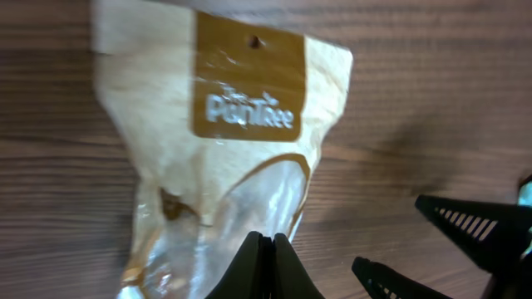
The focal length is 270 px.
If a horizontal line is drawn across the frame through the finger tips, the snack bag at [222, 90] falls above it.
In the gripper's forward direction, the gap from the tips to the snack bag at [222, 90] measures 7.0 cm.
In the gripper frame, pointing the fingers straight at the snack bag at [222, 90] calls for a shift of 2.2 cm to the left and 3.8 cm up.
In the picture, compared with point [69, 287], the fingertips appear higher.
